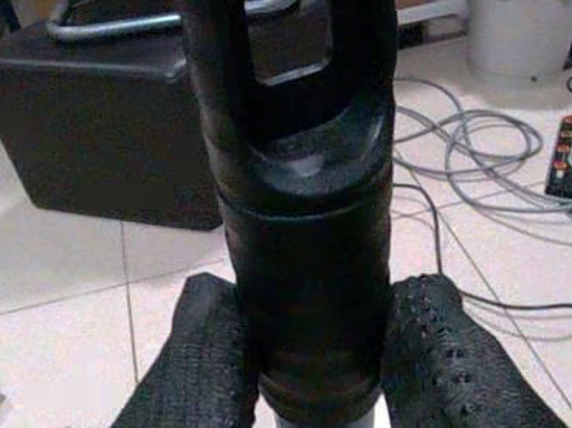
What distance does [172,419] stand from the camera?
0.063 metres

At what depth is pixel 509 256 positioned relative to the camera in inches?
37.95

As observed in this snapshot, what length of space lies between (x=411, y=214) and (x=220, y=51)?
1.005 m

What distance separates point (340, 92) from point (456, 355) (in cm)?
3.4

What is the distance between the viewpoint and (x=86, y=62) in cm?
91.6

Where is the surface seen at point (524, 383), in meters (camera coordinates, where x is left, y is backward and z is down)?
(-0.027, -0.069, 0.019)

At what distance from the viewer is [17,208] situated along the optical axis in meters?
1.158

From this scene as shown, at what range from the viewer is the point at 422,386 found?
0.242 feet

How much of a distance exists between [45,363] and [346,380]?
89.4 centimetres

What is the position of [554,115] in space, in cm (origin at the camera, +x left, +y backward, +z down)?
(-51.4, -121.5, -18.7)

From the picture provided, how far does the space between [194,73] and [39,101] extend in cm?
99.2

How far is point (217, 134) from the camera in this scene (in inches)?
2.84

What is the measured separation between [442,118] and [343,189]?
3.995ft

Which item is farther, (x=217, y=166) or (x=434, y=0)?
(x=434, y=0)

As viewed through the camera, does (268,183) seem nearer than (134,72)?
Yes

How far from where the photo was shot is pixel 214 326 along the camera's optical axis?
0.082 m

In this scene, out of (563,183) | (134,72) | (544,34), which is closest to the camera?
(134,72)

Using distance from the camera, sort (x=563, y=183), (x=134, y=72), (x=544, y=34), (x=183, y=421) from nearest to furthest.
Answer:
(x=183, y=421) < (x=134, y=72) < (x=563, y=183) < (x=544, y=34)

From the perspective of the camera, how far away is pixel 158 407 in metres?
0.065

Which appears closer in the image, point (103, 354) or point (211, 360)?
point (211, 360)

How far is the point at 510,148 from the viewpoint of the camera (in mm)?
1154

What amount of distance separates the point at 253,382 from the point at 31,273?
1.039 m

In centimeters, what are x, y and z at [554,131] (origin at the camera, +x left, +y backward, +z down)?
(-50.2, -118.3, -15.3)
